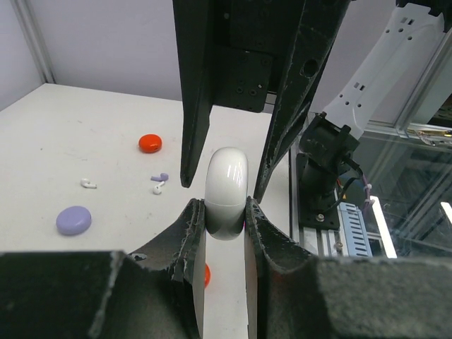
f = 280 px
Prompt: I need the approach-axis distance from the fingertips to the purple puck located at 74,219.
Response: Close to 132 mm.

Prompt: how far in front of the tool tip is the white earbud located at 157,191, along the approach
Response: The white earbud located at 157,191 is 212 mm ahead.

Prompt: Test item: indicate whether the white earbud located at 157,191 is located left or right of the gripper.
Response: Left.

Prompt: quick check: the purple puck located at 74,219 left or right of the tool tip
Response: Hmm, left.

